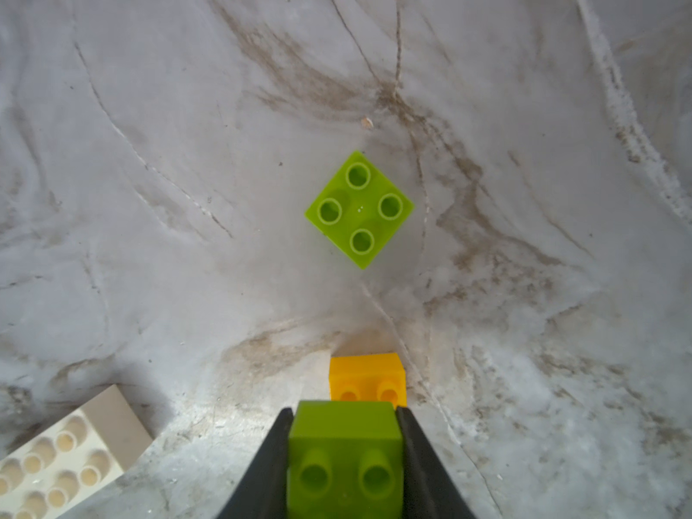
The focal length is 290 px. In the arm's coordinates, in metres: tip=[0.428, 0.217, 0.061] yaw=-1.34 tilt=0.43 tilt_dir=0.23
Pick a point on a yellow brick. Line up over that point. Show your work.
Yellow brick: pixel (365, 377)
Going straight down, the gripper lands at: (347, 424)
Offset right in the picture ≈ 0.007 m
Offset up in the picture ≈ 0.004 m
Picture right, in the arm's axes = (cos(yaw), sin(yaw)) = (cos(-1.34), sin(-1.34)) = (0.229, -0.973)
Picture up, in the arm's axes = (-sin(yaw), cos(yaw)) = (0.973, 0.229)
Move = offset right × picture right + offset up × picture up = 0.007 × (0.229, -0.973) + 0.004 × (0.973, 0.229) = (0.005, -0.006) m
New position = tip + move = (0.428, 0.217) + (0.005, -0.006) = (0.433, 0.211) m
Distance to move = √(0.005² + (-0.006)²) = 0.008 m
Lined up to begin with (within 0.02 m)? 0.008 < 0.02, so yes
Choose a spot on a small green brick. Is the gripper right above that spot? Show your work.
Small green brick: pixel (359, 209)
Going straight down, the gripper lands at: (347, 424)
Offset right in the picture ≈ 0.004 m
Offset up in the picture ≈ 0.067 m
Picture right, in the arm's axes = (cos(yaw), sin(yaw)) = (cos(-1.34), sin(-1.34)) = (0.229, -0.973)
Picture up, in the arm's axes = (-sin(yaw), cos(yaw)) = (0.973, 0.229)
Move = offset right × picture right + offset up × picture up = 0.004 × (0.229, -0.973) + 0.067 × (0.973, 0.229) = (0.066, 0.011) m
New position = tip + move = (0.428, 0.217) + (0.066, 0.011) = (0.494, 0.228) m
Distance to move = √(0.066² + 0.011²) = 0.067 m
Lined up (within 0.02 m)? 0.067 ≥ 0.02, so no
